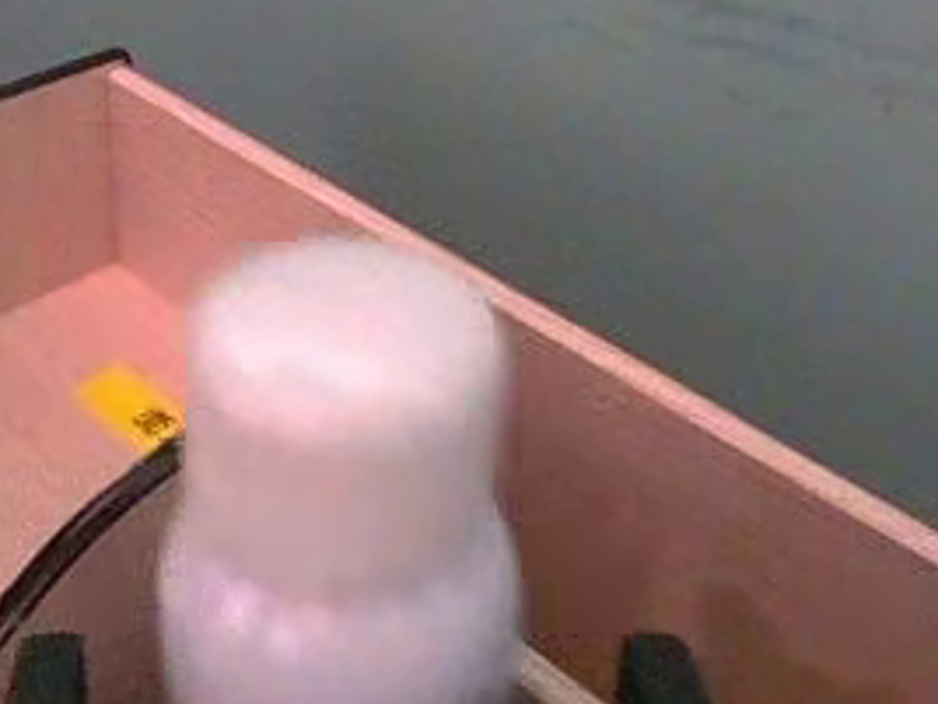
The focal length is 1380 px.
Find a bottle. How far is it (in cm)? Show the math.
Location: (341, 600)
Opposite edges: (163, 605), (519, 592)
Span in pixels = √((519 − 163)² + (605 − 592)²) = 356 px
Actual span ≈ 4.1 cm
Depth = focal length × actual span / span in pixels = 1380 × 4.1 / 356 = 15.9 cm
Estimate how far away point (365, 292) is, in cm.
14.8
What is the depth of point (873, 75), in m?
0.273
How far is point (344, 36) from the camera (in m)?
0.363
